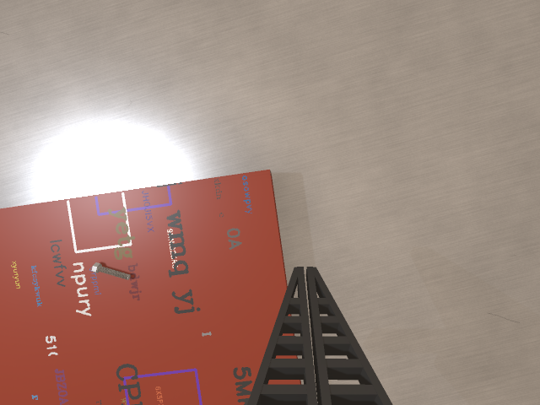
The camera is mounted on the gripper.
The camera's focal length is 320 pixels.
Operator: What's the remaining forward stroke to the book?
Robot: Approximately 2.5 cm
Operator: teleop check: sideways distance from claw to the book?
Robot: 7.5 cm to the left
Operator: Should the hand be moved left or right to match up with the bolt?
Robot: Left
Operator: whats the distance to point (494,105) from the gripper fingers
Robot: Approximately 16.4 cm
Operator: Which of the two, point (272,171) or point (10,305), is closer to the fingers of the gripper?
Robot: Point (272,171)
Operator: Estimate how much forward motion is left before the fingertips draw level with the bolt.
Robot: Approximately 3.9 cm
